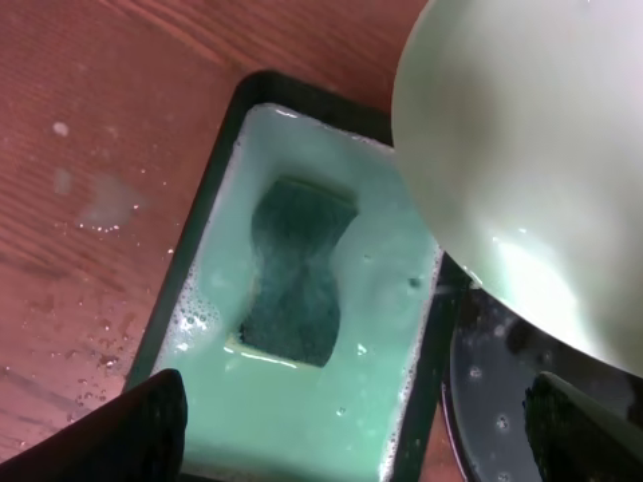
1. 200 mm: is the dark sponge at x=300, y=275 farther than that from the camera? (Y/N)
Y
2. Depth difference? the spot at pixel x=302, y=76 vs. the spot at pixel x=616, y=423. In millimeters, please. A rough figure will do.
271 mm
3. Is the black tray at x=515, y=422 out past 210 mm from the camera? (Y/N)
Y
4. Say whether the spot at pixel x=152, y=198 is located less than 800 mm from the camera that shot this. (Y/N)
Y
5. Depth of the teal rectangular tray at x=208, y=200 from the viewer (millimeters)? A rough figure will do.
305 mm
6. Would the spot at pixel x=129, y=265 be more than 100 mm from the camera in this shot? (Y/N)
Y
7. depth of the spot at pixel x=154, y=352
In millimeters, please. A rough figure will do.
288 mm
